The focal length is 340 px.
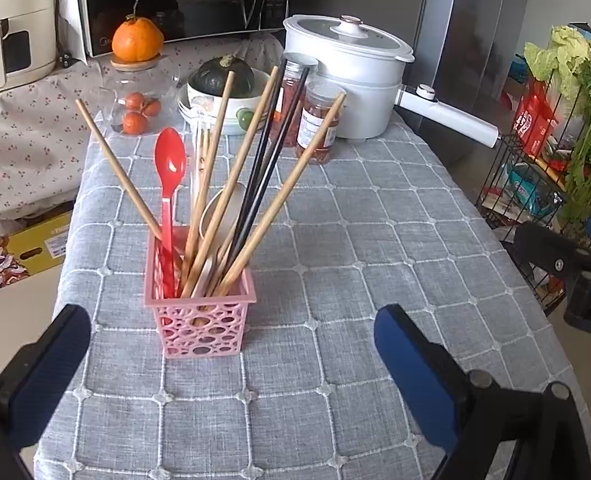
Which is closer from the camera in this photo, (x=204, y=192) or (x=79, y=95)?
(x=204, y=192)

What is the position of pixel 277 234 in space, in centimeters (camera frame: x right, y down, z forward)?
(-2.1, -0.7, 40.5)

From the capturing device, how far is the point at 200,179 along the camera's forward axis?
0.242 metres

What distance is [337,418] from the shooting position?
0.268m

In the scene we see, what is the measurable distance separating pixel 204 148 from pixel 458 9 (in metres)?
0.682

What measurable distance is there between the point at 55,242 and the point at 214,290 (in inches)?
22.13

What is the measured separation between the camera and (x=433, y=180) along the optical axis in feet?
1.777

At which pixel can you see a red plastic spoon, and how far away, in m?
(169, 174), 0.235 m

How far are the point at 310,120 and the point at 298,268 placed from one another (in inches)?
8.64

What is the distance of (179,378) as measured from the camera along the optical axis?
0.267 metres

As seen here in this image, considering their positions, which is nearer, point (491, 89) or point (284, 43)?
point (284, 43)

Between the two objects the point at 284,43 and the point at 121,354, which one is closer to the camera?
the point at 121,354

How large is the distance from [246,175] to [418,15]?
0.543 meters

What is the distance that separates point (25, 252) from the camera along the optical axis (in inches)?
21.70

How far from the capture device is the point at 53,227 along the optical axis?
57.2 centimetres

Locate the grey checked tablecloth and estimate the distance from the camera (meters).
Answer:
[356,252], 0.410 meters

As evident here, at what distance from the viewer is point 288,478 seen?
0.224 m

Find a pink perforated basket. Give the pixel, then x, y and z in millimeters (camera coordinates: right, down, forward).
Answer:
(203, 318), at (-67, 60, 243)

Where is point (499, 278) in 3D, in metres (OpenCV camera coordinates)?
(0.290, 0.058, 0.415)

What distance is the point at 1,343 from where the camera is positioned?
479 mm

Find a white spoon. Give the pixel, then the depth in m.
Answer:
[233, 200], 0.245 m
